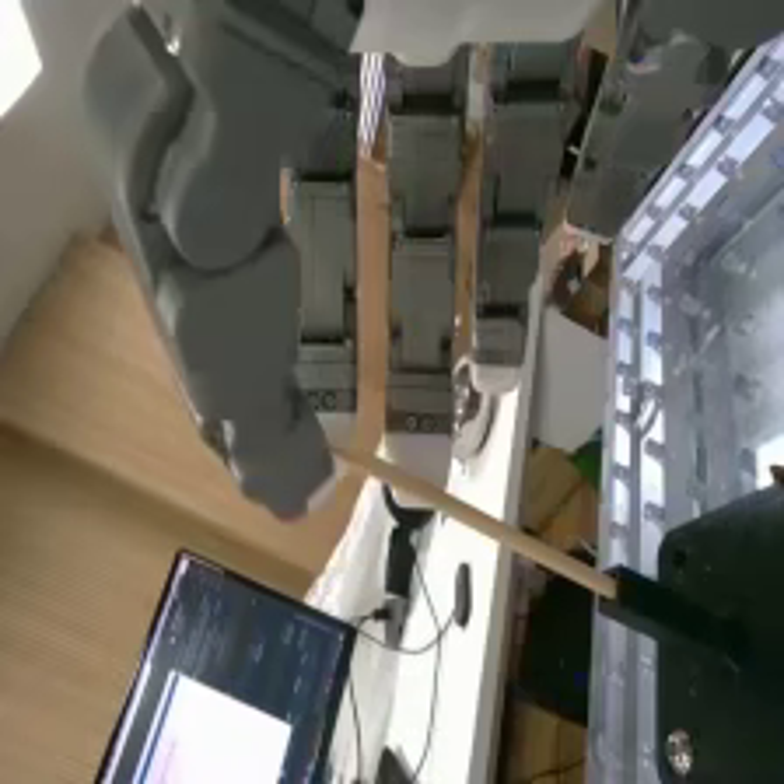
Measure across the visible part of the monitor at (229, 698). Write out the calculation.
Actual size ~ 31.9 cm
Edge pixels: (140, 666), (331, 735)
Size in the image = sqrt((331 - 140)**2 + (735 - 666)**2) = 203 px
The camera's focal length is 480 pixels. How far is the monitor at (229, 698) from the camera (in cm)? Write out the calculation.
Depth = focal length * actual size / size in the image = 480 * 31.9 / 203 = 75.4 cm
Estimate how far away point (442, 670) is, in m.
0.594
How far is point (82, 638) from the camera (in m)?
2.223
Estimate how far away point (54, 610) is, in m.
2.229
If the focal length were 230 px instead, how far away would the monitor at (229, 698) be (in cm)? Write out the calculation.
Depth = focal length * actual size / size in the image = 230 * 31.9 / 203 = 36.1 cm
